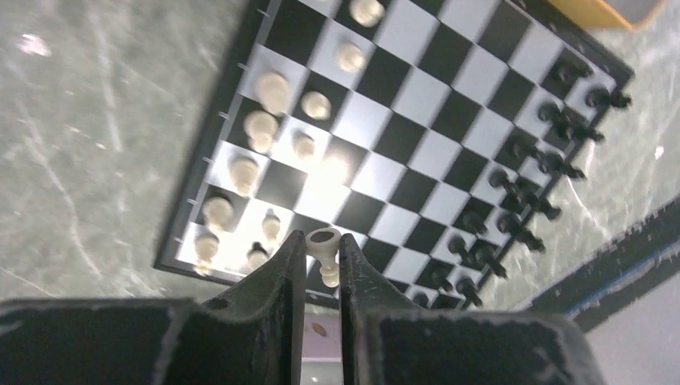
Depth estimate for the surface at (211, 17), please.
20.9 cm or so.

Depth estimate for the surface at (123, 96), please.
21.6 cm or so.

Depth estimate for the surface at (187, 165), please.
22.8 cm or so.

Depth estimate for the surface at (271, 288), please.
8.4 cm or so.

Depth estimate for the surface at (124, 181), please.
23.7 cm or so.

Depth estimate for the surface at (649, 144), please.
33.2 cm or so.

